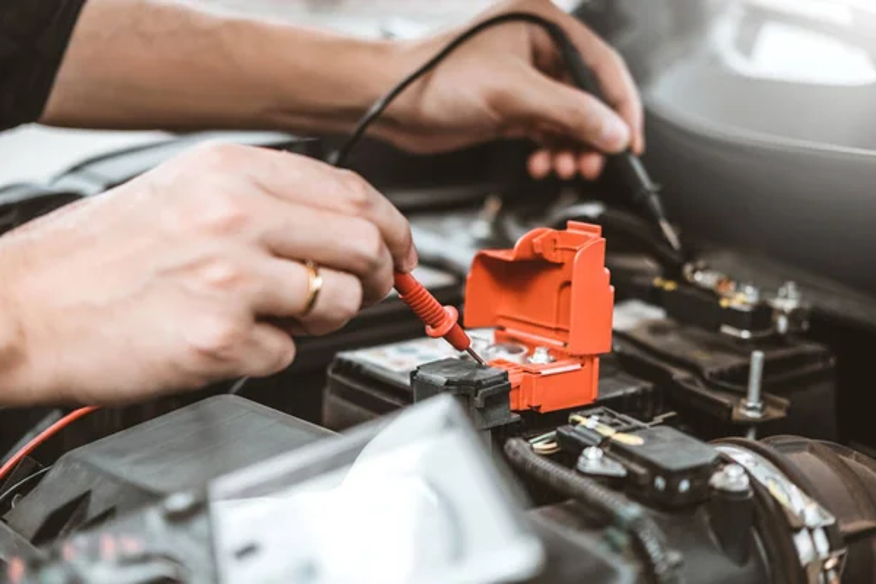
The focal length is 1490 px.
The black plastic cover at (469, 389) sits 24 in from the camera.
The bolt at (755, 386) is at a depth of 28 in.
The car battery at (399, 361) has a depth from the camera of 28 in.
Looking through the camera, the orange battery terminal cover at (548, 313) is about 26 in away.
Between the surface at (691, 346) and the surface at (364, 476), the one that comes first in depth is the surface at (364, 476).
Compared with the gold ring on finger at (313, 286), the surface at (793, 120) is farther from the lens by 11 in.
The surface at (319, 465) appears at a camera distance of 21 in.
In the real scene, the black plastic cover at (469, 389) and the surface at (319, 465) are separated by 4 in, point to point.
